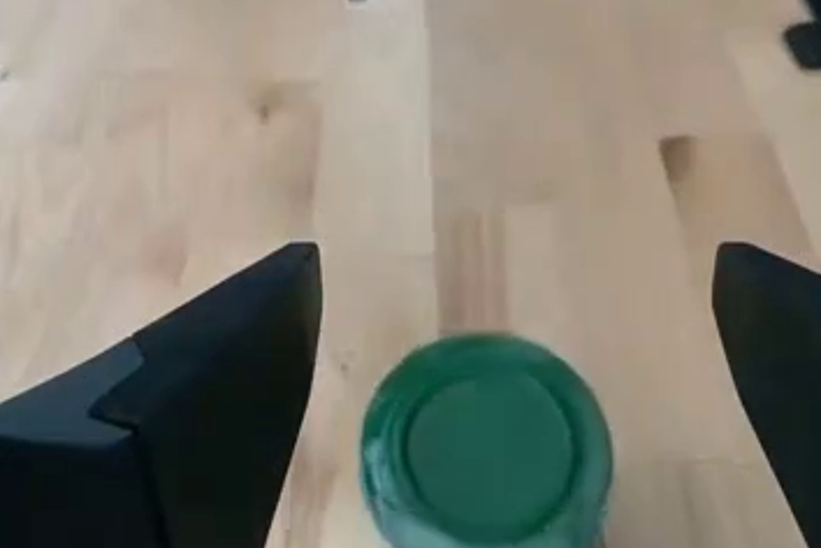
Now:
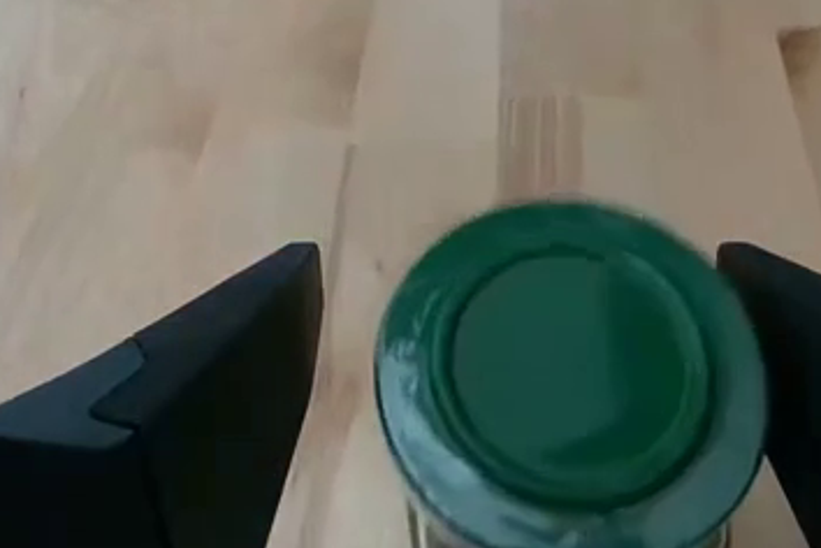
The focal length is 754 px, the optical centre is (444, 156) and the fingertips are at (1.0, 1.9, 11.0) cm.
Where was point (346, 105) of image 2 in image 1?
[305, 229]
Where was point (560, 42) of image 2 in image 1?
[482, 164]
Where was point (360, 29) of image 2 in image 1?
[311, 159]
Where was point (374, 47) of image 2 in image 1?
[324, 176]
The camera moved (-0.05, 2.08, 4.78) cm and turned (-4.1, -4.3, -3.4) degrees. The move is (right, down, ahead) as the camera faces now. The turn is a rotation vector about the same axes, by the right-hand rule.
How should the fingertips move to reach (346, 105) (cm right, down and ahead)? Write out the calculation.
Match in image 1: (305, 229)
Lens distortion: small
Without the rotation = (305, 229) rotated by (4.1, 4.3, 3.4) degrees = (361, 168)
Shift in y = 168 - 105 = 63 px
Pixels from centre = 168 - 156 = 12 px
Depth = (focal length · move down - pixels from centre · move ahead) / shift = (754 · 2.08 - 12 · 4.78) / 63 = (1568.32 - 57.36) / 63 = 1510.96 / 63 = 24.0 cm
Right of the camera = (x - centre x) · depth / focal length = (346 - 444) · 24.0 / 754 = -3.1 cm
Down from the camera = (y - centre y) · depth / focal length = (105 - 156) · 24.0 / 754 = -1.6 cm
Offset = (right, down, depth) - fingertips = (-3.1, -1.6, 24.0) - (1.0, 1.9, 11.0) = (-4.1, -3.5, 13.0) cm
If I closed now, would that point be between the fingertips? no
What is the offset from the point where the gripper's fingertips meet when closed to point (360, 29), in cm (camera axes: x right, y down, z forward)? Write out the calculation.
Match in image 1: (311, 159)
Lens distortion: small
Without the rotation = (311, 159) rotated by (4.1, 4.3, 3.4) degrees = (370, 99)
Shift in y = 99 - 29 = 70 px
Pixels from centre = 99 - 156 = -57 px
Depth = (focal length · move down - pixels from centre · move ahead) / shift = (754 · 2.08 - (-57) · 4.78) / 70 = (1568.32 - (-272.46)) / 70 = 1840.78 / 70 = 26.3 cm
Right of the camera = (x - centre x) · depth / focal length = (360 - 444) · 26.3 / 754 = -2.9 cm
Down from the camera = (y - centre y) · depth / focal length = (29 - 156) · 26.3 / 754 = -4.4 cm
Offset = (right, down, depth) - fingertips = (-2.9, -4.4, 26.3) - (1.0, 1.9, 11.0) = (-3.9, -6.3, 15.3) cm
If I closed now, would that point be between the fingertips? no
